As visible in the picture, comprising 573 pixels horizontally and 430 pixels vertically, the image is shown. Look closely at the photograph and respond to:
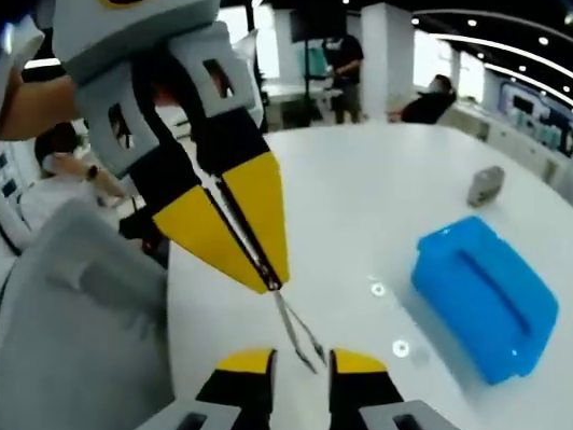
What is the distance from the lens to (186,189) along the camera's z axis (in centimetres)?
7.5

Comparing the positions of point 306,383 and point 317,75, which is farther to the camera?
point 317,75

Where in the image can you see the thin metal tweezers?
(292, 330)

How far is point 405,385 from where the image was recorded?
0.128 m

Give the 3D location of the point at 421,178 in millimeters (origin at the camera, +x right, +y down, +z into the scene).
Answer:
(274, -81, 405)

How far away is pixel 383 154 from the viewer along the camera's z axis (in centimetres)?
50.9

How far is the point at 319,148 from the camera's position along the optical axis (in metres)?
0.551

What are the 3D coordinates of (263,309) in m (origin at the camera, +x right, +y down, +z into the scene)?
(-0.023, 0.091, 0.207)

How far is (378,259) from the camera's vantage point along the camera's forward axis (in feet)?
0.808

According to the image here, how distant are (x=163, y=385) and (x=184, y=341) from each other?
0.180 feet

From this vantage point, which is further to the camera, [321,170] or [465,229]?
[321,170]

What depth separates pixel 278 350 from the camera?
0.171m

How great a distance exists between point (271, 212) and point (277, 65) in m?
4.112

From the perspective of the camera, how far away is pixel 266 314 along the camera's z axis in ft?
0.665

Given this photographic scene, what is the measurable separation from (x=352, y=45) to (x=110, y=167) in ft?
8.134

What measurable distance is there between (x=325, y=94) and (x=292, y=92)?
12.04 inches

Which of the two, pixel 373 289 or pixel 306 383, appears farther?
pixel 373 289

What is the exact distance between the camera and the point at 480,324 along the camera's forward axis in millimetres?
121
